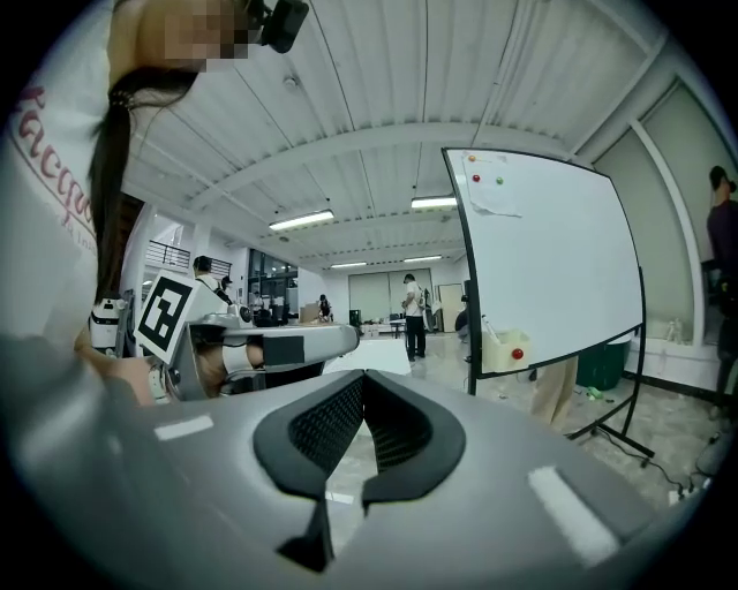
Question: closer to camera: pixel (x=376, y=364) or pixel (x=486, y=318)?
Answer: pixel (x=486, y=318)

Question: Pixel (x=300, y=278) or pixel (x=407, y=211): which one is nearer the camera?
Answer: pixel (x=407, y=211)

Question: Let me know the depth of pixel (x=384, y=311).
Answer: approximately 4.52m

Question: Can you tell me whether pixel (x=353, y=183) or pixel (x=495, y=278) is closer to the camera?
Answer: pixel (x=495, y=278)

